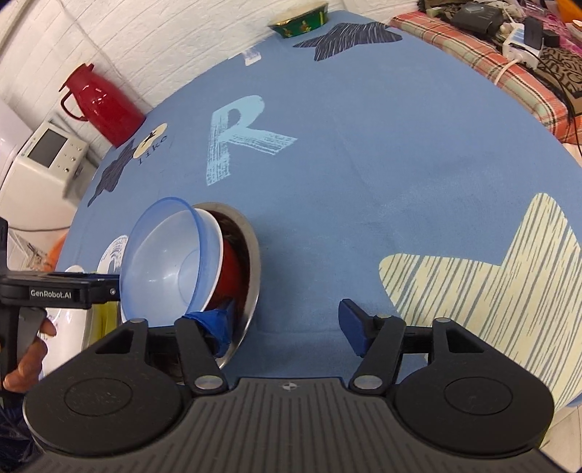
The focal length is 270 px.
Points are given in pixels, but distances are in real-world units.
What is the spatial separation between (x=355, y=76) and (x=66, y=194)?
0.890 m

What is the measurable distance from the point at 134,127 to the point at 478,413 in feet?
2.889

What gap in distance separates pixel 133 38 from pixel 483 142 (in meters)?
0.863

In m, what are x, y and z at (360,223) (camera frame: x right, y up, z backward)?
(0.051, 0.010, -0.193)

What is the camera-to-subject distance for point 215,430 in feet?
0.134

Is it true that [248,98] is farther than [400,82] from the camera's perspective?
Yes

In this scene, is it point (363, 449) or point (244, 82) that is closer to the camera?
point (363, 449)

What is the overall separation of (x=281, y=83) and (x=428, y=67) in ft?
0.735

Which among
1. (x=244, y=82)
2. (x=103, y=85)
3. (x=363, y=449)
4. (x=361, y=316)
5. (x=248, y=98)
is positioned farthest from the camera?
(x=103, y=85)

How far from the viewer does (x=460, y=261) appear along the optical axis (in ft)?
0.483

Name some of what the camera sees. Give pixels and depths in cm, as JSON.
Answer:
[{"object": "stacked blue bowl", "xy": [167, 262], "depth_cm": 17.1}]

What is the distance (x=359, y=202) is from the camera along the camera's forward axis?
0.664ft

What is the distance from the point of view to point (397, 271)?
16.4 cm

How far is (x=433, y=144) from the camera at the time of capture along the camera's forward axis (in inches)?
7.84

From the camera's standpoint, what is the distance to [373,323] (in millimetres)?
96

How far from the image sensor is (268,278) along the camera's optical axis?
0.204 metres

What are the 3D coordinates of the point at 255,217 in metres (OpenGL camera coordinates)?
(-0.032, 0.017, -0.242)

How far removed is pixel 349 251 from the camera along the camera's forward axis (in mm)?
186
